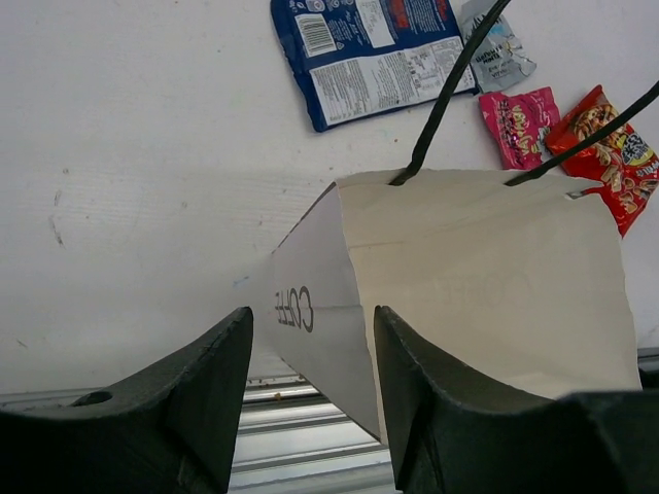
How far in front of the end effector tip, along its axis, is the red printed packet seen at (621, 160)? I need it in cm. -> 27 cm
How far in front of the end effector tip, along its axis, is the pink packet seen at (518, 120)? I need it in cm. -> 31 cm
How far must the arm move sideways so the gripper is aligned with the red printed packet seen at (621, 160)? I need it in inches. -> right by 12 in
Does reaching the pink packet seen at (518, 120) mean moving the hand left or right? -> right
